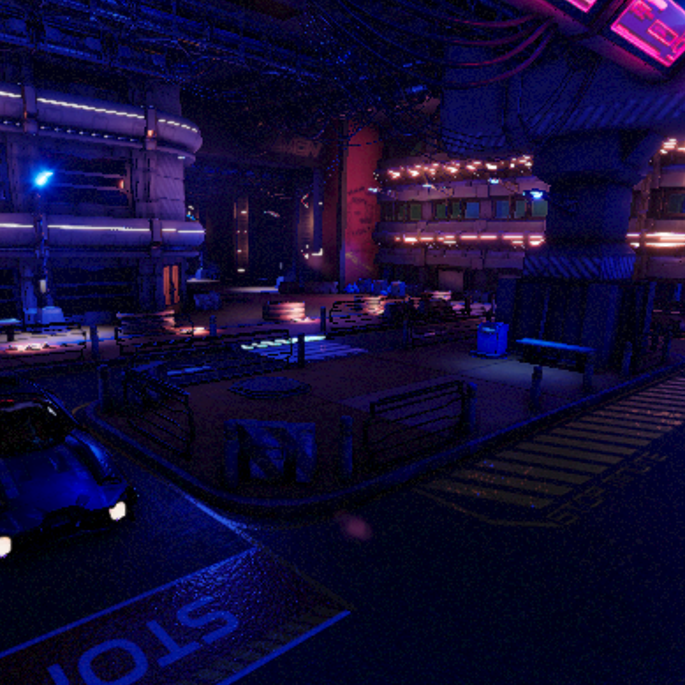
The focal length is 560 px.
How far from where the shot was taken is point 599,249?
1879 cm

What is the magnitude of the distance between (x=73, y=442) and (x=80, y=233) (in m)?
18.3

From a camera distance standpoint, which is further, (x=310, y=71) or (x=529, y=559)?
(x=310, y=71)

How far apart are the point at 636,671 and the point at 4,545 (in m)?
6.79

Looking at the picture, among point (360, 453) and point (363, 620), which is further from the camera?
point (360, 453)

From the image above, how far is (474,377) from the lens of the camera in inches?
662

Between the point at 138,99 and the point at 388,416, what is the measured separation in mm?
20118

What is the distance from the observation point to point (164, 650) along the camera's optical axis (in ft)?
17.9

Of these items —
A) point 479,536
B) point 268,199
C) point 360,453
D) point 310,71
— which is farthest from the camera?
point 268,199

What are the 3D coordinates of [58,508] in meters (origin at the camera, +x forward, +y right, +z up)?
(6.54, -3.38, -1.99)

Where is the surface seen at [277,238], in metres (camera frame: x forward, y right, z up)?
(48.59, -5.61, 8.70)

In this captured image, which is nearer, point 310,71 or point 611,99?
point 611,99

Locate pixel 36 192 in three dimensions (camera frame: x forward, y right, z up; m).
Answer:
(22.12, -11.95, 5.75)

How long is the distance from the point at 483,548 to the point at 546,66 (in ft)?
54.1

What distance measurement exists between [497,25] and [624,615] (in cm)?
996

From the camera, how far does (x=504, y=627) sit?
5.97m

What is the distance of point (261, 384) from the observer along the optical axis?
1494 cm

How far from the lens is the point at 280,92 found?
3117cm

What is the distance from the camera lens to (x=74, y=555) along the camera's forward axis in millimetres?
7110

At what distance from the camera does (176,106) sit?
27577 millimetres

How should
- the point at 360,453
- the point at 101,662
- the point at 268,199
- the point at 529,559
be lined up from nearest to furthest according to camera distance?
the point at 101,662, the point at 529,559, the point at 360,453, the point at 268,199

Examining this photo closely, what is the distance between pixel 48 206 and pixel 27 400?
18.2 m

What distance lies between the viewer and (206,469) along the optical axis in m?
9.52
